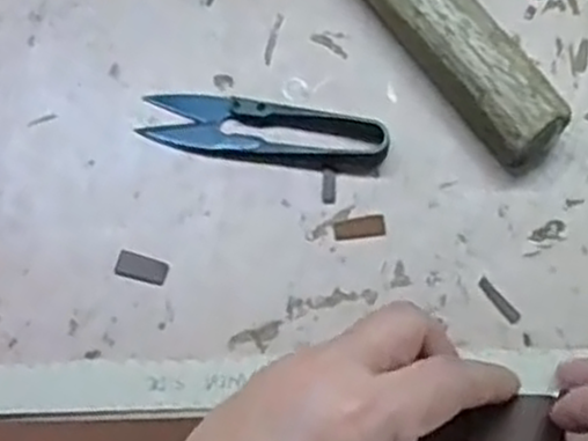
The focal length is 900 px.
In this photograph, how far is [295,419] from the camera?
0.27 meters

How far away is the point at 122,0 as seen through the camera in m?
0.39

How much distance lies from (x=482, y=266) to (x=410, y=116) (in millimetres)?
69

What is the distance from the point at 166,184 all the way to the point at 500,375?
0.15 meters

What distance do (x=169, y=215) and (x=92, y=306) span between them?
0.04 metres

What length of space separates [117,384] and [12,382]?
39 mm

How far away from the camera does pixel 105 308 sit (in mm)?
343

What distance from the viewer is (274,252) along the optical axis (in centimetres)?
34.7

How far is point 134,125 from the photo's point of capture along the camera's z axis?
0.37 metres

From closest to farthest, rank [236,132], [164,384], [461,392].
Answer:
[461,392], [164,384], [236,132]

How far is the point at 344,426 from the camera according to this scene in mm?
264

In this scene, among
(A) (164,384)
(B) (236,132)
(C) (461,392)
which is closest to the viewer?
(C) (461,392)

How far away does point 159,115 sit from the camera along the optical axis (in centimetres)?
36.9

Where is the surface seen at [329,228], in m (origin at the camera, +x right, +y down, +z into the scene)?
(0.014, 0.003, 0.350)

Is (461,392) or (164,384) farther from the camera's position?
(164,384)

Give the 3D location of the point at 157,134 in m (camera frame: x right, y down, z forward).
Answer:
(-0.055, -0.034, 0.366)

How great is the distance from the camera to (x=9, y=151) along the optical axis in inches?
14.48

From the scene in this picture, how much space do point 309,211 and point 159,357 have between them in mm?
80

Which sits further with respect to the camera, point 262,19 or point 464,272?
point 262,19

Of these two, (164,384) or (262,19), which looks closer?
(164,384)

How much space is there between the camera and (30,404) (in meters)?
0.33

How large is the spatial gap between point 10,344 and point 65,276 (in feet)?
0.10

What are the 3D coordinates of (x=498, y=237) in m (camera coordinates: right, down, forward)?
(0.079, 0.007, 0.345)
